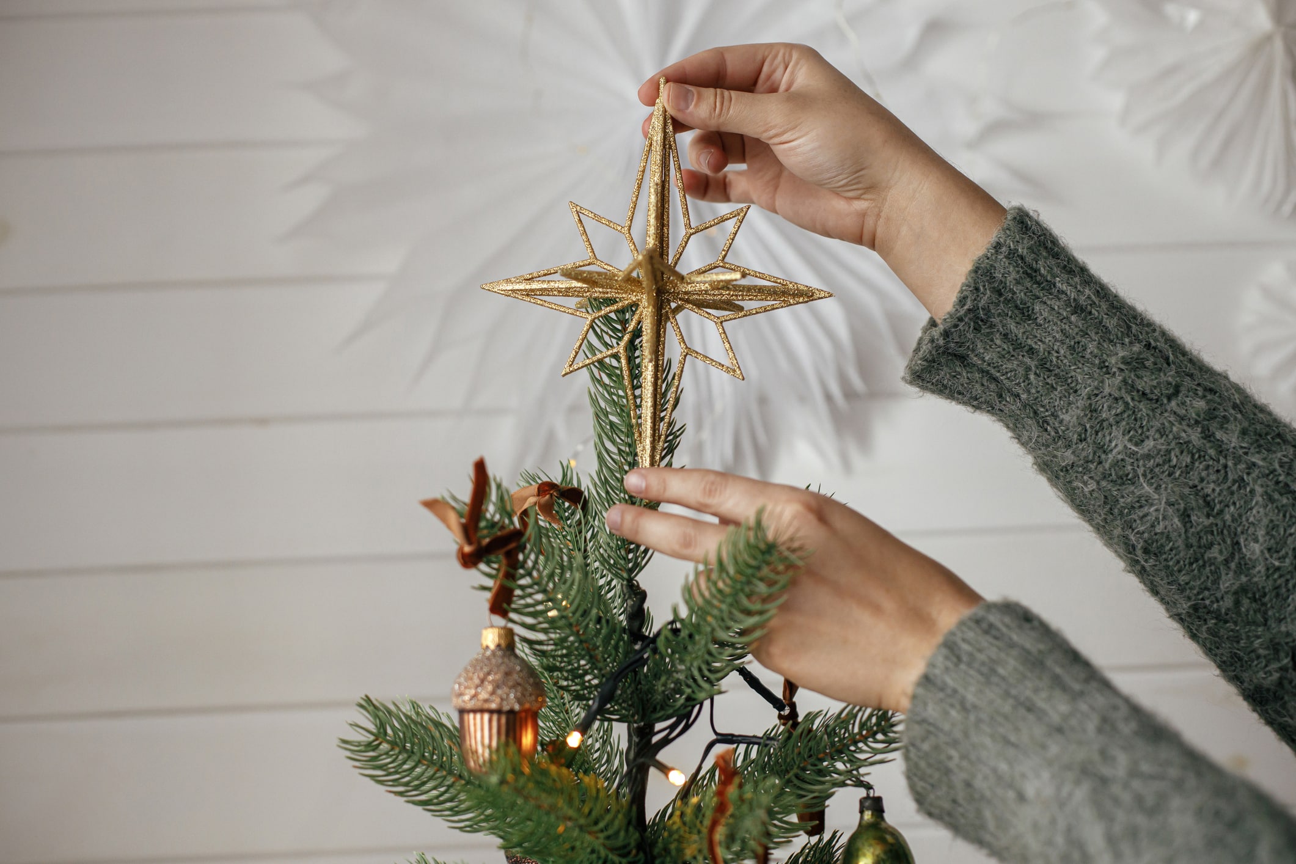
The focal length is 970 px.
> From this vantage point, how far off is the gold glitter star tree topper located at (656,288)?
43.9 cm from the camera.
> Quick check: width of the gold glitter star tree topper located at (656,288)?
Somewhere near 16.2 cm.
